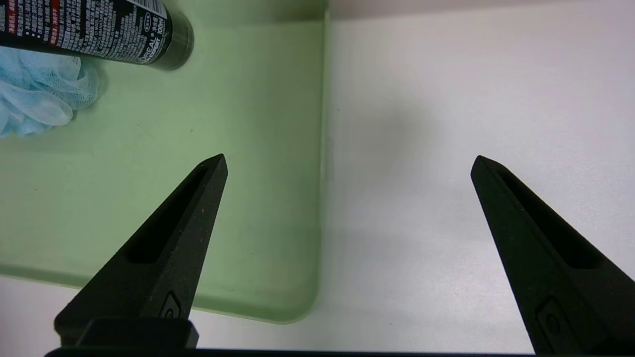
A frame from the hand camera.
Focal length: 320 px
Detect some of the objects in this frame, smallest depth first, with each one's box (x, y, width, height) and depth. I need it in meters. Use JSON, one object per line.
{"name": "black spray can", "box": [0, 0, 193, 70], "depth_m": 0.213}
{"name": "green plastic tray", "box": [0, 0, 326, 323], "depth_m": 0.253}

